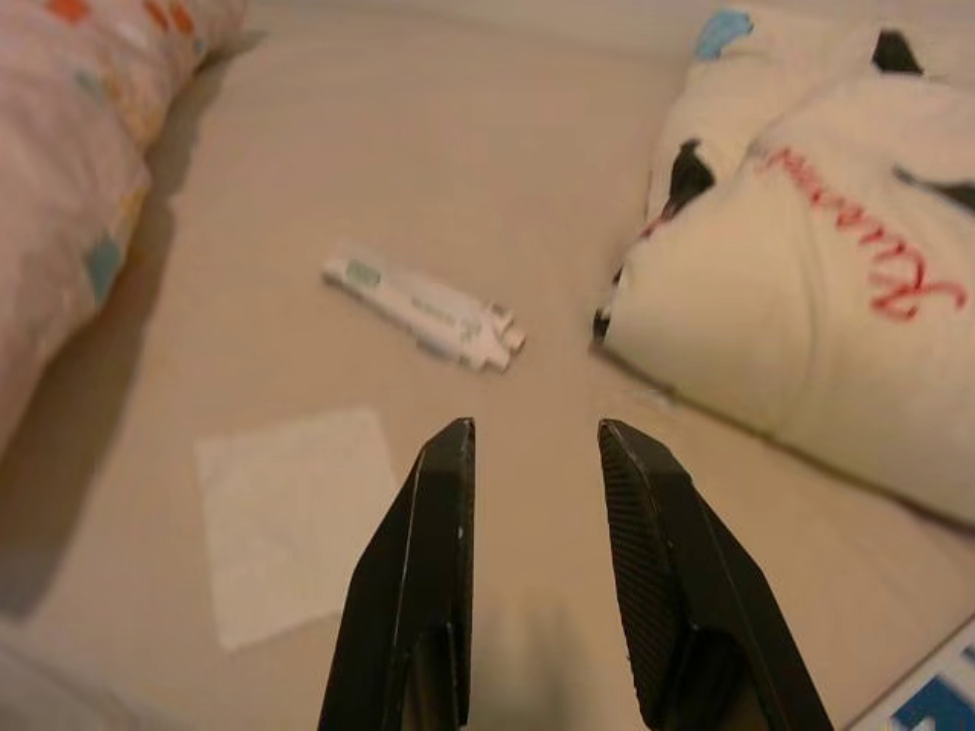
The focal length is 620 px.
[request] For the tissue to come late in a sideways sweep across the picture, which side should the sweep start on, left or right?
A. left B. right
[reply] B. right
[request] If you covered the half of the photo that does show the tissue, which half would stay visible, left or right?
A. right B. left
[reply] A. right
